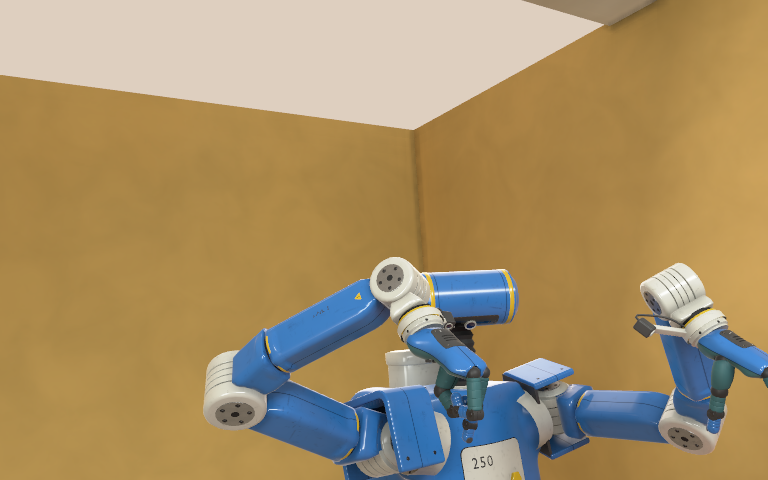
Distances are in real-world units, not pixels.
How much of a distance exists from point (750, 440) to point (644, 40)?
165.7 cm

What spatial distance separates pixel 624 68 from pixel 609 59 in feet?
0.335

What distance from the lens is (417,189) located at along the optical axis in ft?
13.668

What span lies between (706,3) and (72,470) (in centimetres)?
341.0

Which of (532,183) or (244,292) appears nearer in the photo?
(532,183)

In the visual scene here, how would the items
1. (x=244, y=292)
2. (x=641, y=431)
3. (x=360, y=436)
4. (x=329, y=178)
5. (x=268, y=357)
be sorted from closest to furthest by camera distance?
(x=268, y=357) < (x=360, y=436) < (x=641, y=431) < (x=244, y=292) < (x=329, y=178)

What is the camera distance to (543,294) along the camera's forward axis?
316.1 cm

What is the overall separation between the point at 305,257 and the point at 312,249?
2.66 inches

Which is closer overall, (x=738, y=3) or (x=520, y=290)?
(x=738, y=3)

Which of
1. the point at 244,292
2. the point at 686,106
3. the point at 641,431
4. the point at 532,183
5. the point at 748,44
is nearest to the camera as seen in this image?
the point at 641,431

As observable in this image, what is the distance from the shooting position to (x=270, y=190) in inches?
142.75

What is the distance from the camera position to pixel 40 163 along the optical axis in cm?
303.3

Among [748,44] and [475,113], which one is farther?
[475,113]

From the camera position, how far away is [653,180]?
263.1 centimetres

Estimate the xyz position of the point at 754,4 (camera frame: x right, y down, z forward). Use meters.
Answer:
(1.360, -0.865, 2.285)

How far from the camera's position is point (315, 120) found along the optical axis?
3.850m

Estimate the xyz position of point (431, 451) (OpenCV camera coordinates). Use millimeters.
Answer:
(84, 373, 1096)

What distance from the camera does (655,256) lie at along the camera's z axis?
2.615 meters

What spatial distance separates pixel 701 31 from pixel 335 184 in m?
2.142

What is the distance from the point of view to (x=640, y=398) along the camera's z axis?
1204mm

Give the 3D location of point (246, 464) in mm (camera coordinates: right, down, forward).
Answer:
(-732, 1196, 3314)

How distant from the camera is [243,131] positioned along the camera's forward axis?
3597mm

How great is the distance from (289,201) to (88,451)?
165.9 cm
